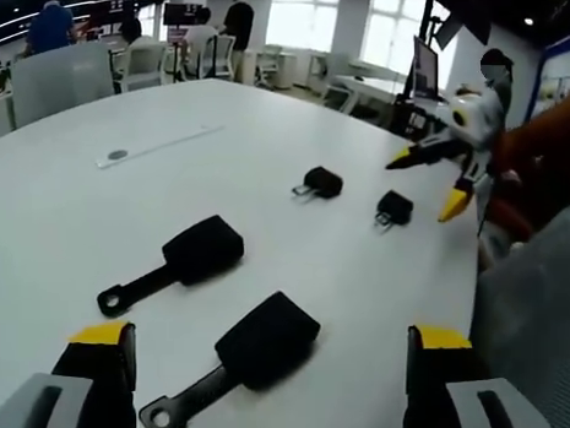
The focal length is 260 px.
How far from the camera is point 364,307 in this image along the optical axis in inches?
9.65

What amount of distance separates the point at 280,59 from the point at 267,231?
4494 millimetres

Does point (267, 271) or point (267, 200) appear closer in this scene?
point (267, 271)

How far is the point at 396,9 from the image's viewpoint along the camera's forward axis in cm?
292.3

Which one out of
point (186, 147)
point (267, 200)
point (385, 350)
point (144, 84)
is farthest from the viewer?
point (144, 84)

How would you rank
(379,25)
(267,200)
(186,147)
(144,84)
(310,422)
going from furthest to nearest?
1. (379,25)
2. (144,84)
3. (186,147)
4. (267,200)
5. (310,422)

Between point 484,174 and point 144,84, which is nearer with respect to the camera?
point 484,174

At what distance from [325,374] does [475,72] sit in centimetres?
436.1

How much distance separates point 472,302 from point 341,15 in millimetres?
4805

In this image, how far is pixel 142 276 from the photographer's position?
8.82 inches

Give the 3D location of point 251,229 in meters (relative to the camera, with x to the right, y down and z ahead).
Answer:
(-0.040, 0.020, 0.313)

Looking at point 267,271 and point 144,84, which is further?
point 144,84

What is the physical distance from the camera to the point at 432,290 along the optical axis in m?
0.272

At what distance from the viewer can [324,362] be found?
0.194m

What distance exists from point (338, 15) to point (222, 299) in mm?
4879

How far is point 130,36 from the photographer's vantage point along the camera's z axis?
1.756 metres

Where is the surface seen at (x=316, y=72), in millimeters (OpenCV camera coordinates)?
(589, -2455, 4054)

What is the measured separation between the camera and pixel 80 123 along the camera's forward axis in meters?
0.533

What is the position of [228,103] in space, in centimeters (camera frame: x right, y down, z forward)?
(-17.4, -34.6, 75.0)

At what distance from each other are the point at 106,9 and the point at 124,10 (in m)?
0.255

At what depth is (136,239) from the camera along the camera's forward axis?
10.46 inches

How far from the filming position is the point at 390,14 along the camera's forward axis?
119.07 inches

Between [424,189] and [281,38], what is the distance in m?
5.108
